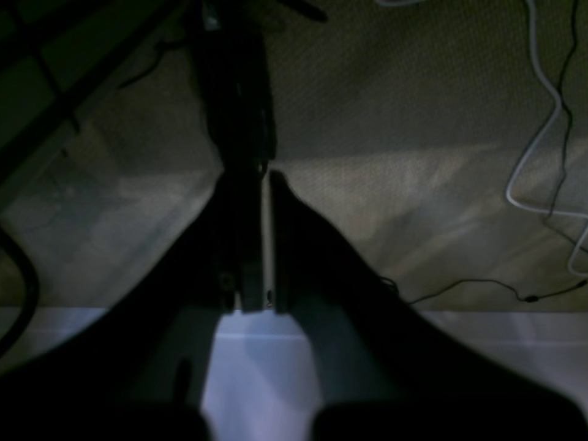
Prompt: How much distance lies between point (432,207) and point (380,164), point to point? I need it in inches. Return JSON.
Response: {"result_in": 7.1}

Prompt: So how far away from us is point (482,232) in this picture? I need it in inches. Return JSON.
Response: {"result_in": 32.8}

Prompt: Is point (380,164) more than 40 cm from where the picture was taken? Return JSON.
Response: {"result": true}

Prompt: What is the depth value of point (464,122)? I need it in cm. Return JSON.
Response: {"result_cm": 62.4}

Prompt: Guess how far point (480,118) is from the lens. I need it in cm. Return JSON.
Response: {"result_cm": 61.9}

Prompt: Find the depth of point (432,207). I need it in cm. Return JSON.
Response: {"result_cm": 77.8}

